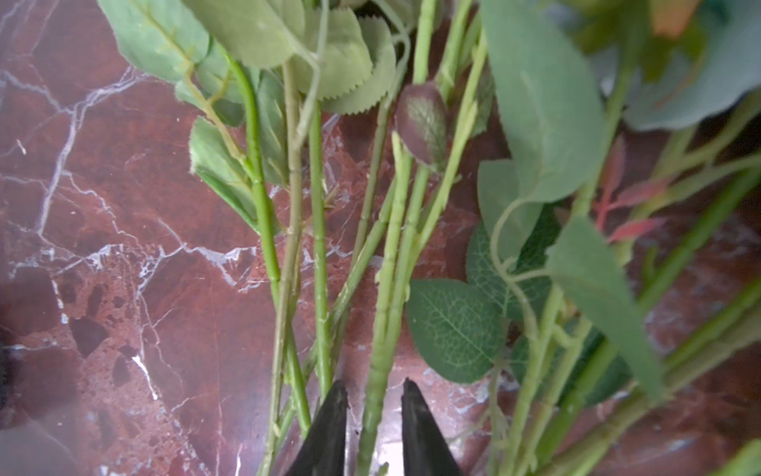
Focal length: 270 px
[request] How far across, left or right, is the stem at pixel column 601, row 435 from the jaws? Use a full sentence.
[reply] In the left-right direction, the stem at pixel column 601, row 435 is displaced from the claw by 7.8 cm to the right.
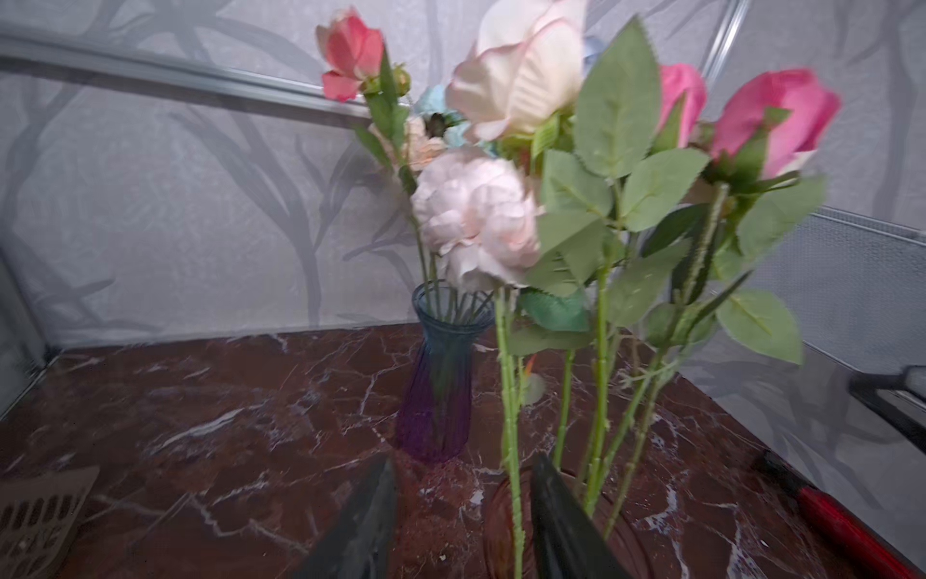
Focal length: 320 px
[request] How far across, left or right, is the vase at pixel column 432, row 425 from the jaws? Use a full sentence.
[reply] In the left-right direction, the vase at pixel column 432, row 425 is displaced from the claw by 3.4 cm to the left.
